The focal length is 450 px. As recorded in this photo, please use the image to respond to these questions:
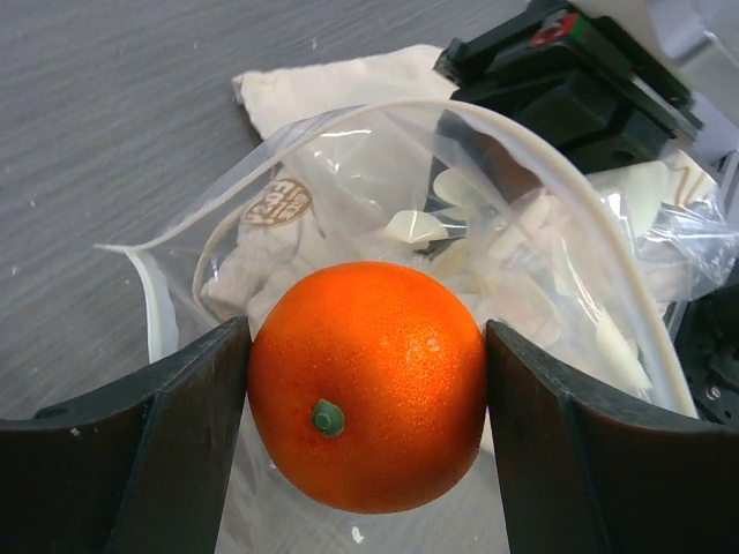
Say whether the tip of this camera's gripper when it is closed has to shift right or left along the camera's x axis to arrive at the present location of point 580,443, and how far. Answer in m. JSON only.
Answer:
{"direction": "right", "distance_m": 0.038}

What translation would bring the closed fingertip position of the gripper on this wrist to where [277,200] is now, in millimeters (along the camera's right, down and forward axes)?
(-51, -62, 110)

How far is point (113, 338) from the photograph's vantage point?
239 millimetres

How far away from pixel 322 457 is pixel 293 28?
1.289 feet

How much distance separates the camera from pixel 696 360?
14.86 inches

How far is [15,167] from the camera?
260mm

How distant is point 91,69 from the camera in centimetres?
30.7

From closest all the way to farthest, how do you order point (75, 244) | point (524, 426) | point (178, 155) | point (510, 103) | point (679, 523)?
1. point (679, 523)
2. point (524, 426)
3. point (510, 103)
4. point (75, 244)
5. point (178, 155)

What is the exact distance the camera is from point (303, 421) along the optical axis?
115mm

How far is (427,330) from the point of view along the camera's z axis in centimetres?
11.7

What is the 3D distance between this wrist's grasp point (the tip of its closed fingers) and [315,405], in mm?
40

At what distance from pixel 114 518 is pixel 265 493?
6.96 inches

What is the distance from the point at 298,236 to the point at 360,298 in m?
0.140

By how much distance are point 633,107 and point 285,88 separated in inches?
9.98

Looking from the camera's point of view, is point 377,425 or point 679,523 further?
point 377,425

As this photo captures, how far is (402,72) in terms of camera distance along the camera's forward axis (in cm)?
38.0

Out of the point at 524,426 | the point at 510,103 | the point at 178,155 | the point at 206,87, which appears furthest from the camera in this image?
the point at 206,87

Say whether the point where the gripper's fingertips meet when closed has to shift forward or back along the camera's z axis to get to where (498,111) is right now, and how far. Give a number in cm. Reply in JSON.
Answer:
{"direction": "forward", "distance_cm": 4.7}

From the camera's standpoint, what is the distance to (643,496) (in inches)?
2.38

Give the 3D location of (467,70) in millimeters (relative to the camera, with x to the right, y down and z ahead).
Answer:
(47, -101, 218)

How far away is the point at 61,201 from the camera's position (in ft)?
0.857

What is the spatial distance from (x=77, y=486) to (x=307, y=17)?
43.9cm

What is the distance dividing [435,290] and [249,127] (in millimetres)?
256

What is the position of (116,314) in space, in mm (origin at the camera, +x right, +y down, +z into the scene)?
(-139, 19, 245)

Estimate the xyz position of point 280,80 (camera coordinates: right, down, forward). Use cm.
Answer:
(-6.9, -15.2, 34.4)

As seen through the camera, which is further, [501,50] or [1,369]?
[1,369]

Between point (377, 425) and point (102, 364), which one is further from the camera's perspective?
point (102, 364)
